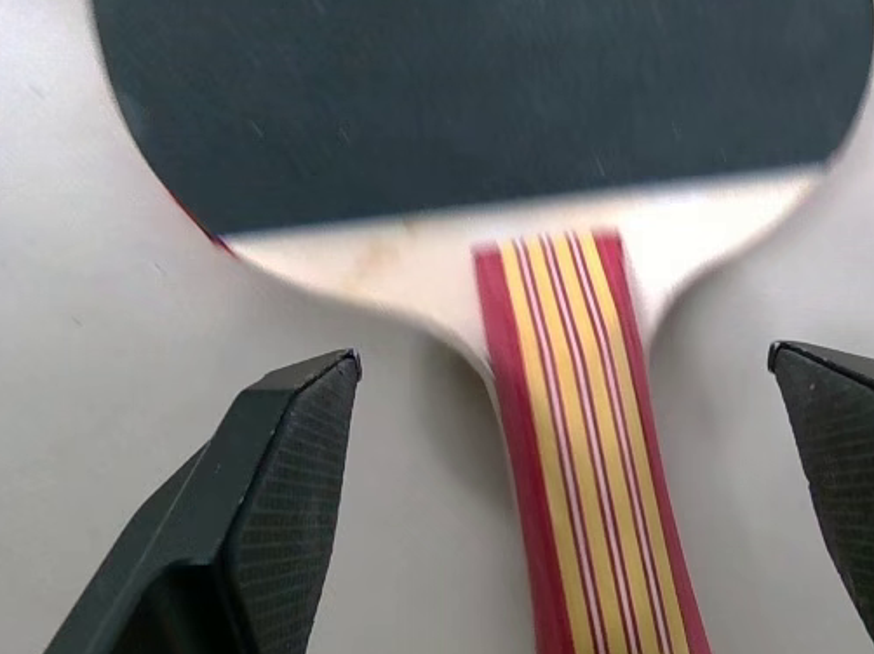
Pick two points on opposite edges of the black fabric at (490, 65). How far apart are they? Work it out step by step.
Actual size ≈ 15.8 cm
Opposite edges: (108, 65), (869, 65)
Apparent size = 869 − 108 = 761 px
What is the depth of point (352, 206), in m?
0.125
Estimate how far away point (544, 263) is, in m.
0.123
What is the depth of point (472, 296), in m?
0.124
